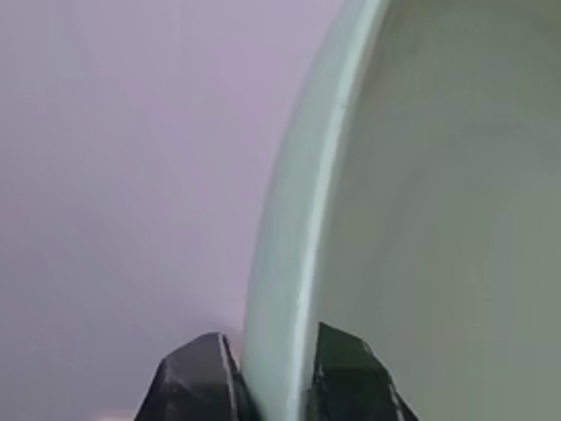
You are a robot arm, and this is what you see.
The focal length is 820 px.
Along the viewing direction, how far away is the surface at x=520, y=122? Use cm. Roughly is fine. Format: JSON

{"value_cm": 16}

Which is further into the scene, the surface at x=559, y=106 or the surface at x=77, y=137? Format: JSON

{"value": "surface at x=77, y=137"}

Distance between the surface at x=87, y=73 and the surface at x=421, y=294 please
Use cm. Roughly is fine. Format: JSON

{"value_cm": 79}

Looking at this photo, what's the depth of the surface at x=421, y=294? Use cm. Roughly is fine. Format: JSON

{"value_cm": 13}

